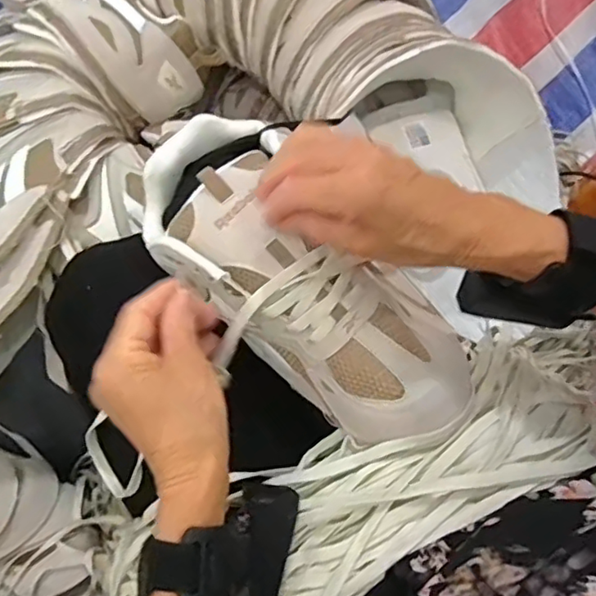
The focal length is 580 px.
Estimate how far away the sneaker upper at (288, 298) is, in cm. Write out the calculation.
Endpoints: (172, 133), (428, 435)
True size ≈ 27.0 cm
Size in pixels = √((428 − 172)² + (435 − 133)²) = 396 px
Depth = focal length × true size ÷ size in pixels = 580 × 27.0 ÷ 396 = 39.5 cm
